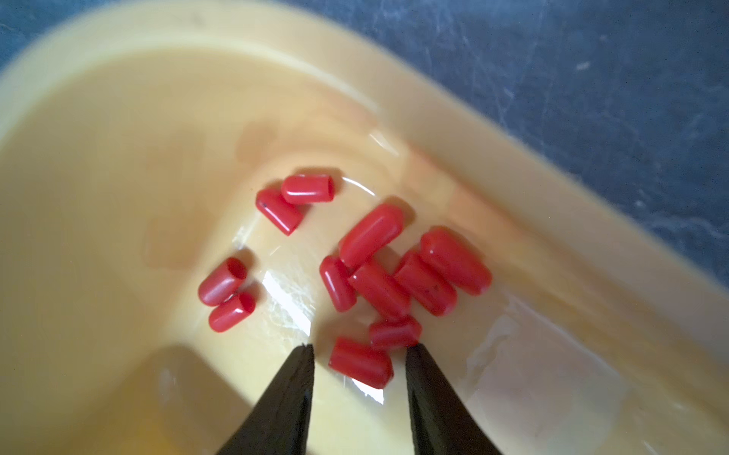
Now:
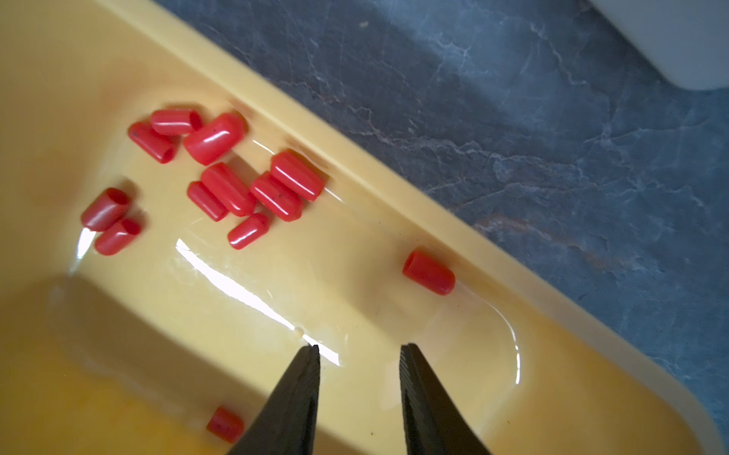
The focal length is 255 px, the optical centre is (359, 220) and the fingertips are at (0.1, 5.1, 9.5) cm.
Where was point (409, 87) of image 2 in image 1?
[644, 146]
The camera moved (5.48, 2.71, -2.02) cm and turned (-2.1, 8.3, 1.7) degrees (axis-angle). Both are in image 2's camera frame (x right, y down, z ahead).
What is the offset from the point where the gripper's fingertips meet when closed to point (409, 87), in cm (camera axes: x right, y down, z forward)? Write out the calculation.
In image 1: (644, 146)
Lens distortion: small
Corrected for the turn = (644, 146) rotated by (2.1, -8.3, -1.7) degrees = (572, 139)
Disparity in x = 572 - 409 = 163 px
Pixels from centre = 572 - 359 = 213 px
Depth = (focal length * move right - pixels from centre * move ahead) / disparity = (255 * 5.48 - 213 * (-2.02)) / 163 = (1397.4 - (-430.26)) / 163 = 1827.66 / 163 = 11.2 cm
Right of the camera ~ 2.2 cm
Down from the camera ~ -5.4 cm
From the fingertips = (right, down, depth) - fingertips = (2.2, -5.4, 11.2) - (0.1, 5.1, 9.5) = (2.1, -10.5, 1.7) cm
Would closing now pinch that exact spot? no
